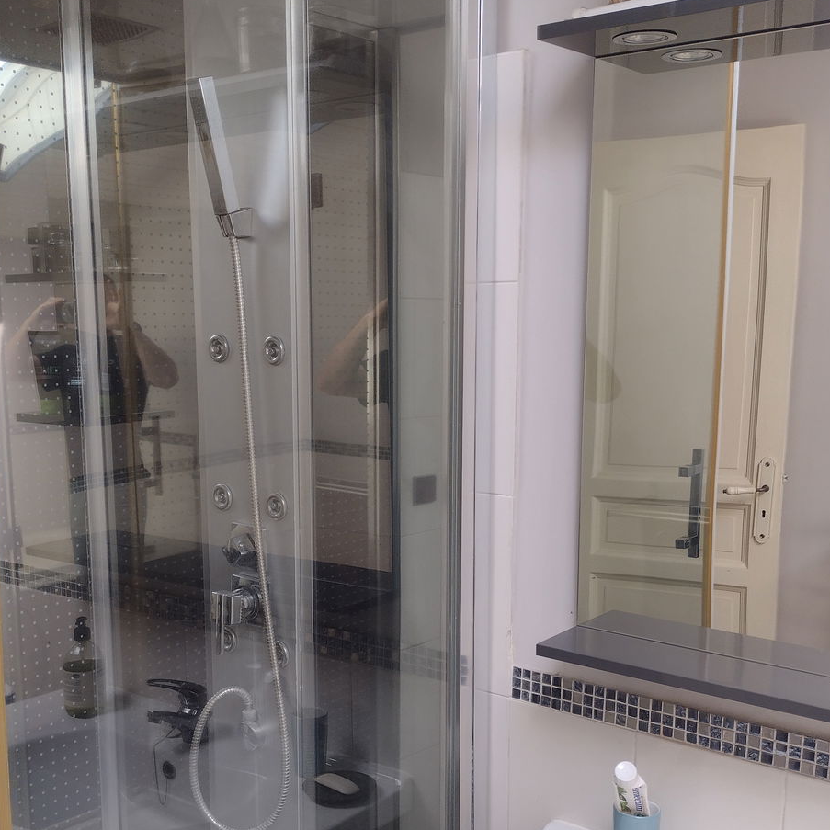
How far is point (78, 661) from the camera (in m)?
2.022
